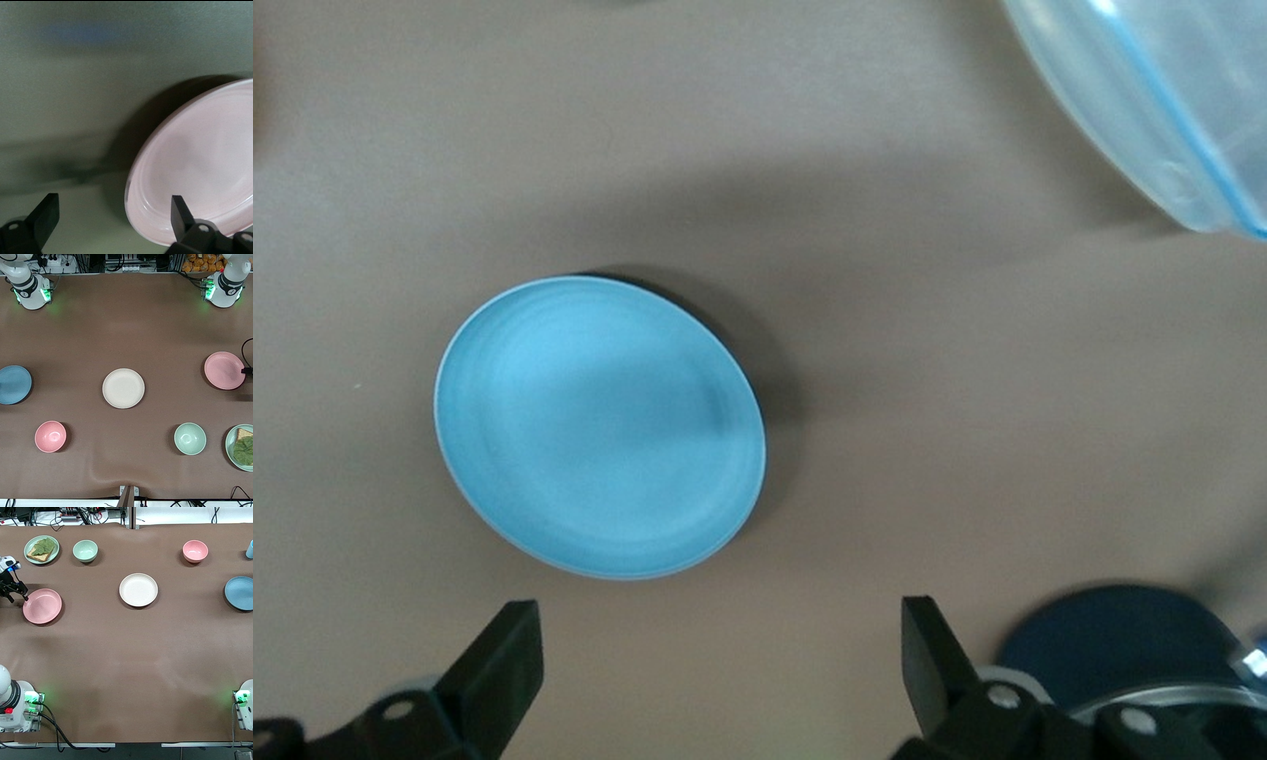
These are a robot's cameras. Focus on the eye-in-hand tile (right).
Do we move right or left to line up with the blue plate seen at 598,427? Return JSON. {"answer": "left"}
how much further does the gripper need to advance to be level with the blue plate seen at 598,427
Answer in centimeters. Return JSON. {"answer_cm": 22}
